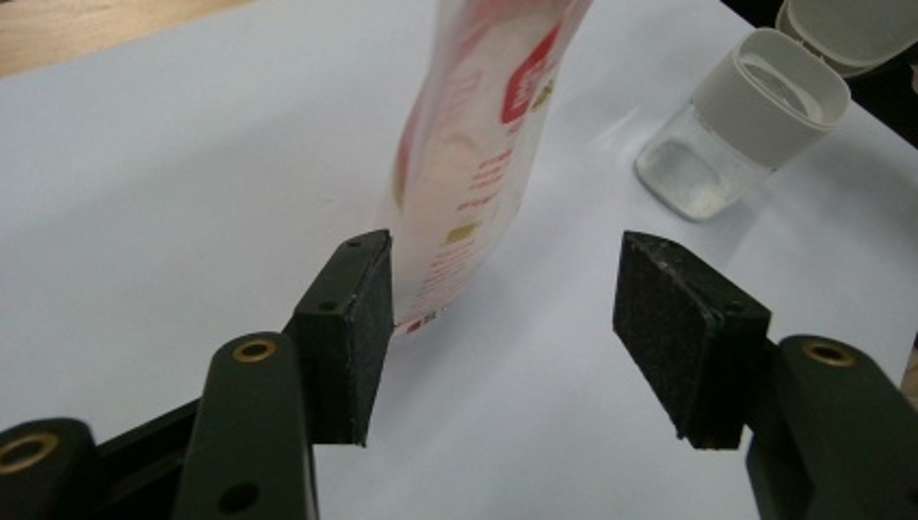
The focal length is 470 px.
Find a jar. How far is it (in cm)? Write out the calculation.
Location: (748, 120)
Endpoints: (697, 87), (778, 168)
Size in the image = sqrt((778 - 697)^2 + (168 - 87)^2) = 115 px
Physical size ≈ 6.9 cm
Depth = focal length * physical size / size in the image = 470 * 6.9 / 115 = 28.2 cm
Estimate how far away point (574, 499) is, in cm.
23.1
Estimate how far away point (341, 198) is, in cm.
27.4
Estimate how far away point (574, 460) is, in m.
0.241
